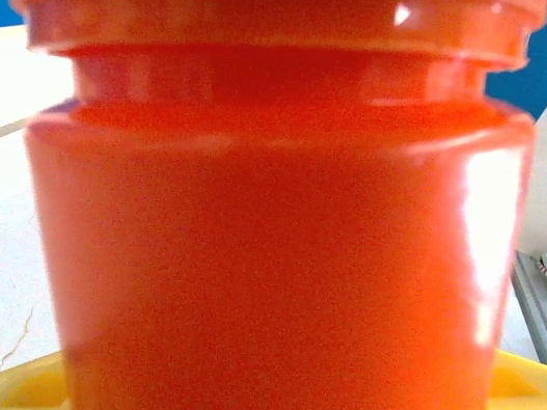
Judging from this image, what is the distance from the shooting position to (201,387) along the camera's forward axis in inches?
2.06

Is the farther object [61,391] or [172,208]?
[61,391]

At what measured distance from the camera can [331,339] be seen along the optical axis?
51 millimetres

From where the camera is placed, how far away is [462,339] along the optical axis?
0.057 metres

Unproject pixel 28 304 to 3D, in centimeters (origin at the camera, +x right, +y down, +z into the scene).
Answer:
(-20.2, 8.2, 33.3)

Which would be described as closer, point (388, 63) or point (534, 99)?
point (388, 63)

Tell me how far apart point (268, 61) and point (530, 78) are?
25.58 inches

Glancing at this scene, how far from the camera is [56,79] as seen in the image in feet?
1.918

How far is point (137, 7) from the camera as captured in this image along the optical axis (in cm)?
4.7

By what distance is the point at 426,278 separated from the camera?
5.2 centimetres

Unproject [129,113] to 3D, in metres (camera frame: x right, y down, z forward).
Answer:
(-0.018, -0.012, 0.051)

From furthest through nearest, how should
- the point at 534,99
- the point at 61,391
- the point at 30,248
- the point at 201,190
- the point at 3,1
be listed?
the point at 534,99, the point at 3,1, the point at 30,248, the point at 61,391, the point at 201,190

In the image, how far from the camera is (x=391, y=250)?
0.163 feet

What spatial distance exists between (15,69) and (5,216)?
22.1cm

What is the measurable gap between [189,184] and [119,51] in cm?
2.0

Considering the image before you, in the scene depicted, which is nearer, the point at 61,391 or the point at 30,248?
the point at 61,391

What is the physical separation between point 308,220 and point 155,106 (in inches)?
0.94

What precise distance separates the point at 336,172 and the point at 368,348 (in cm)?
2.3

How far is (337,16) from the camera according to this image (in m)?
0.046

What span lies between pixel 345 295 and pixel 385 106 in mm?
24

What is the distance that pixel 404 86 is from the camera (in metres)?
0.051

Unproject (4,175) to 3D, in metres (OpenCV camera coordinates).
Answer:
(-0.300, -0.032, 0.446)

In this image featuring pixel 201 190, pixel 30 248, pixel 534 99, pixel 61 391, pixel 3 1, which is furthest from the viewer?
pixel 534 99
